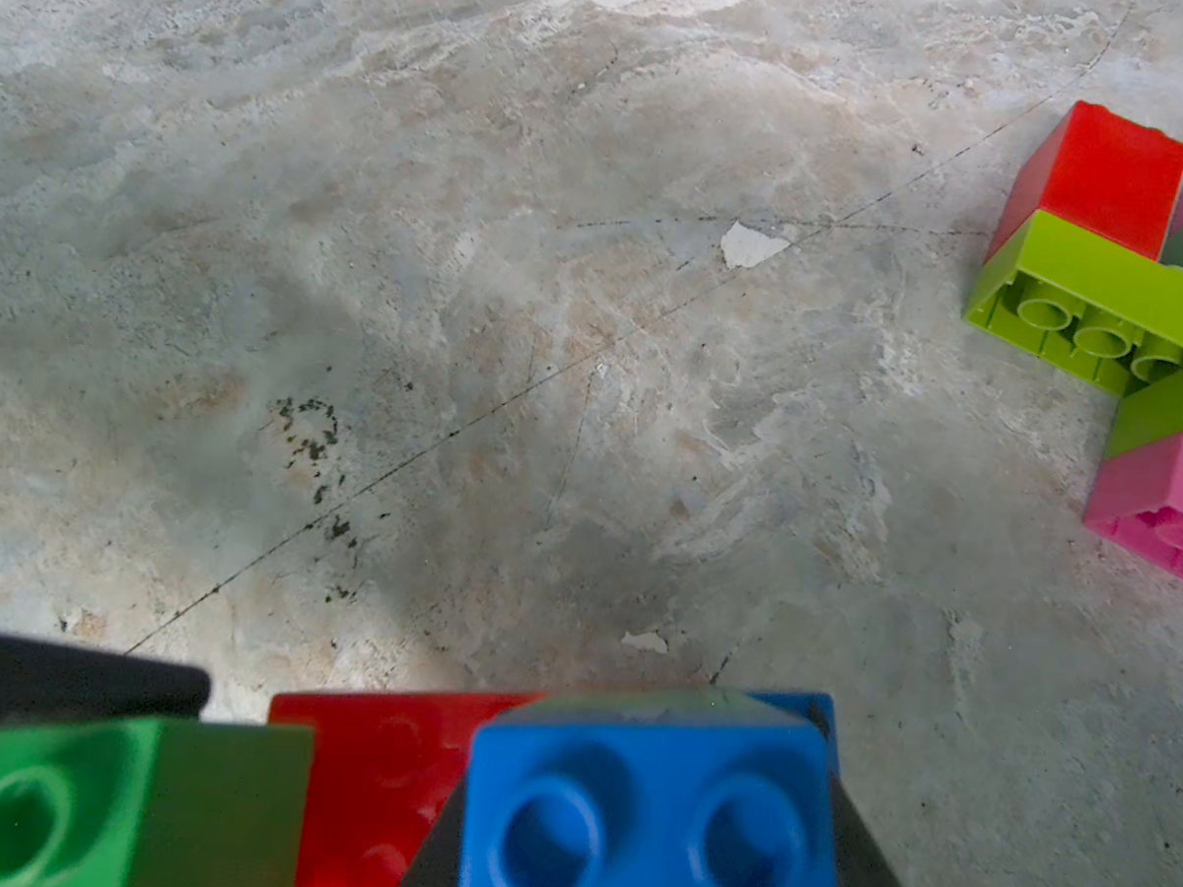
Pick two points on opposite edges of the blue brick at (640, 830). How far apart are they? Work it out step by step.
Actual size ≈ 3.2 cm
Endpoints: (463, 830), (831, 830)
Size in pixels = 831 - 463 = 368 px
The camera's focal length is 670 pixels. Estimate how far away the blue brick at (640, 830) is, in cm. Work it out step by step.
Distance from the camera = focal length * actual size / size in pixels = 670 * 3.2 / 368 = 5.8 cm
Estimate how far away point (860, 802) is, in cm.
16.0
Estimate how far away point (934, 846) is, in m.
0.158
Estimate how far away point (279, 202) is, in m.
0.211
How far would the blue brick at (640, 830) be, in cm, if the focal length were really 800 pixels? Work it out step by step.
Distance from the camera = focal length * actual size / size in pixels = 800 * 3.2 / 368 = 7.0 cm
